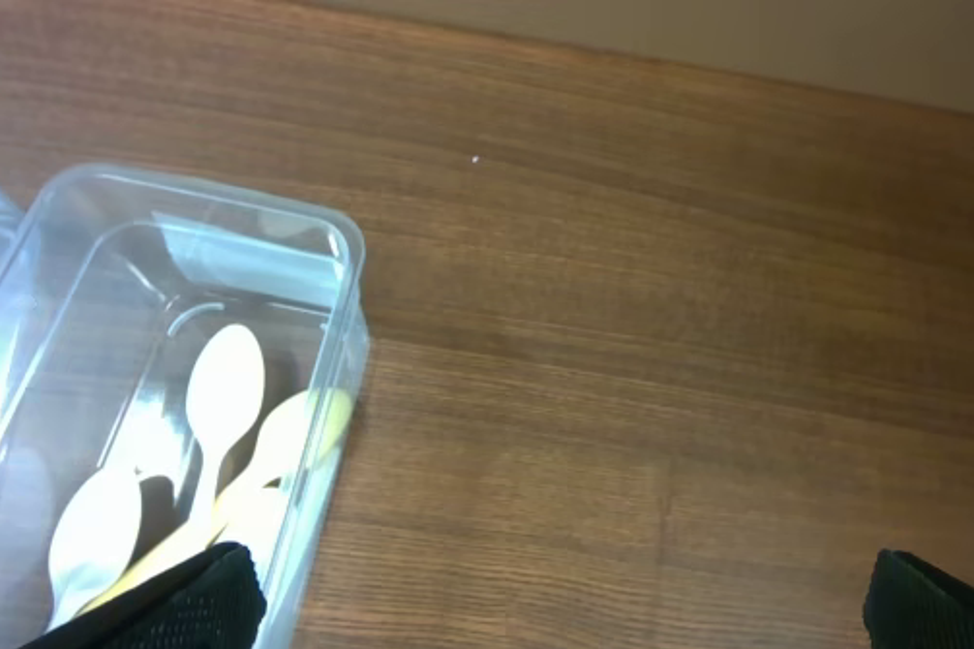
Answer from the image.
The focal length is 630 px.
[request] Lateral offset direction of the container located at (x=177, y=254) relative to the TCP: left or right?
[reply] left
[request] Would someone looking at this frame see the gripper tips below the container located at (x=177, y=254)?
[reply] yes
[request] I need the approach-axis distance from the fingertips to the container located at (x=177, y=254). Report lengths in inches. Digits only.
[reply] 9.0
